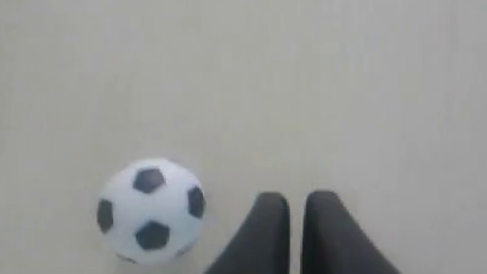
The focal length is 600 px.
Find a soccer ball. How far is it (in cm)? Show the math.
Position in the image: (153, 209)
Endpoints: (105, 239), (199, 183)
Apparent size = √((199 − 105)² + (239 − 183)²) = 109 px
Real size ≈ 3.3 cm
Depth = focal length × real size ÷ apparent size = 600 × 3.3 ÷ 109 = 18.2 cm
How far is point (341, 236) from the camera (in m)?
0.096
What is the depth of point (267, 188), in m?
0.222
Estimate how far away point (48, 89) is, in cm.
23.6
